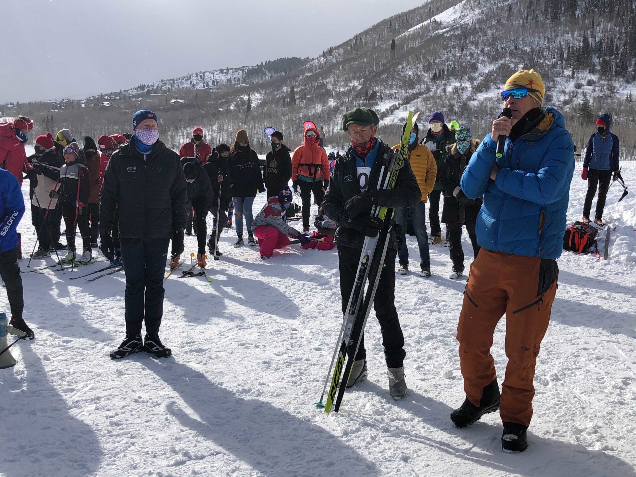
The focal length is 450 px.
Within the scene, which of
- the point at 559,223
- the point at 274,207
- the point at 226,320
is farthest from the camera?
the point at 274,207

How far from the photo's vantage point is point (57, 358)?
3.98 meters

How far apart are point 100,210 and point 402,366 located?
2960mm

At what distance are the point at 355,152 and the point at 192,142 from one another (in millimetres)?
6912

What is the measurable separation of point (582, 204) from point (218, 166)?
791cm

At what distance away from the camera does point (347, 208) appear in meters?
3.18

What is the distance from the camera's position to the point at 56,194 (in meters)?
7.58

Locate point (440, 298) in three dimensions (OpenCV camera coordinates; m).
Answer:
(1.54, 0.77, 5.64)

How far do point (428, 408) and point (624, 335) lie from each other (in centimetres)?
262

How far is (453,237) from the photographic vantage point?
253 inches

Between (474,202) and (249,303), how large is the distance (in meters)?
3.20

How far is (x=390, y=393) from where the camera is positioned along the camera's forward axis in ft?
11.0

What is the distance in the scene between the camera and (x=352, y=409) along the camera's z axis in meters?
3.19

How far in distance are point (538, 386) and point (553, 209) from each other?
1.63m

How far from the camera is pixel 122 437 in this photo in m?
2.82

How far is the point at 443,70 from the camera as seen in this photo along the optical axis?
207 ft

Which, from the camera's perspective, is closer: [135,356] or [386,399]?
[386,399]

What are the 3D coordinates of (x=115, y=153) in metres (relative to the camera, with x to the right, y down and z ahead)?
(-1.77, -0.75, 3.92)

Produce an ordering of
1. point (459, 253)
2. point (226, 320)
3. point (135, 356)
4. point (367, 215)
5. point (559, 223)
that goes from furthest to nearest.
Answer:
1. point (459, 253)
2. point (226, 320)
3. point (135, 356)
4. point (367, 215)
5. point (559, 223)

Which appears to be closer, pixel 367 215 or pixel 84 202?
pixel 367 215

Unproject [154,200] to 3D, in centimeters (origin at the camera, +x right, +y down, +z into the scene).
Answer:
(-145, -34, 396)

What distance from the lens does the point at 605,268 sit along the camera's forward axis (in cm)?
696

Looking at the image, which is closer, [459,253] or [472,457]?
[472,457]
